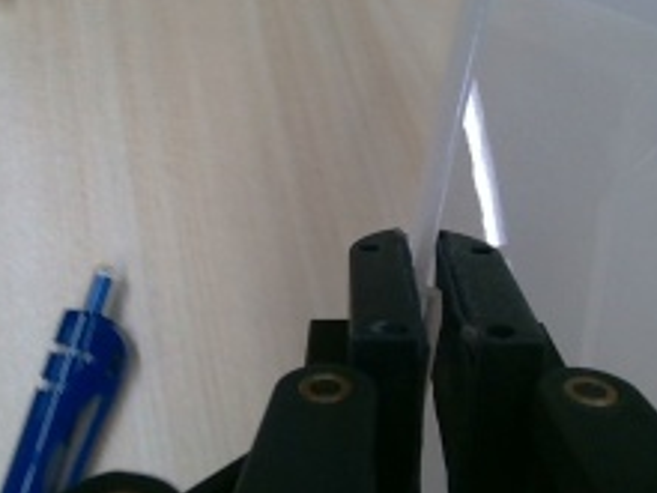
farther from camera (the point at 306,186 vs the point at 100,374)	the point at 306,186
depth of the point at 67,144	0.162 m
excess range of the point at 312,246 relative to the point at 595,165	0.044 m
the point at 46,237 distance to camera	0.155 m
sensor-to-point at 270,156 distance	0.168 m
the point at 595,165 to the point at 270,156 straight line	0.082 m
